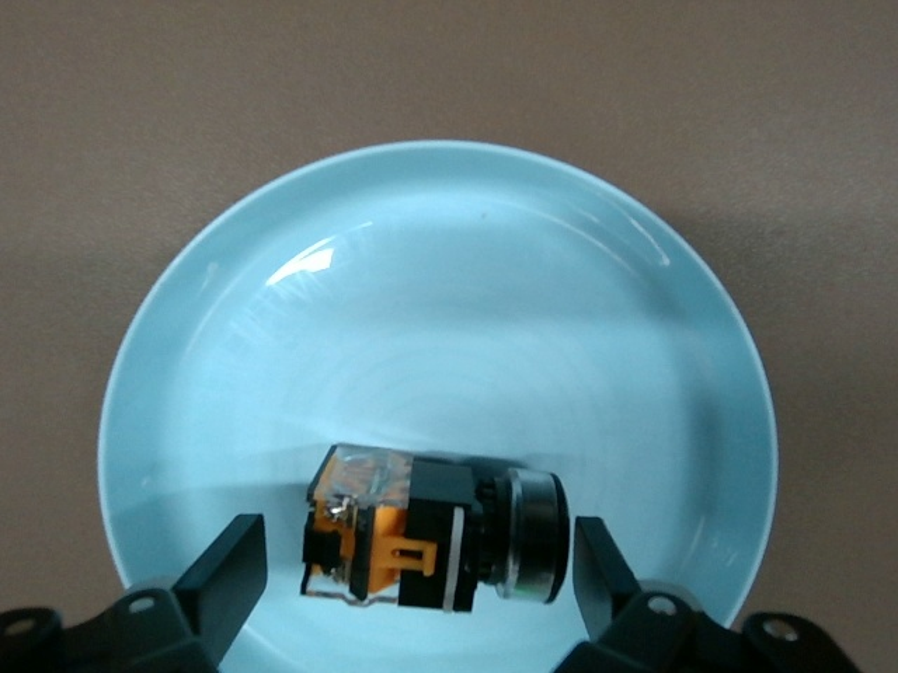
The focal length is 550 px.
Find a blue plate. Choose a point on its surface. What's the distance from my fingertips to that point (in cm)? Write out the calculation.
Where the fingertips would meet: pixel (419, 547), depth ≈ 16.4 cm
Blue plate: pixel (463, 297), depth ≈ 15.2 cm
Forward = object depth − fingertip depth = 15.2 − 16.4 = -1.2 cm
Right of the fingertips ≈ 1.3 cm
Down from the fingertips ≈ -7.5 cm
Total distance = √(forward² + right² + down²) = √((-1.2)² + 1.3² + (-7.5)²) = 7.7 cm
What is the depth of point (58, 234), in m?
0.15
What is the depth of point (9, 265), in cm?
15.5
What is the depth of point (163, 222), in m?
0.15
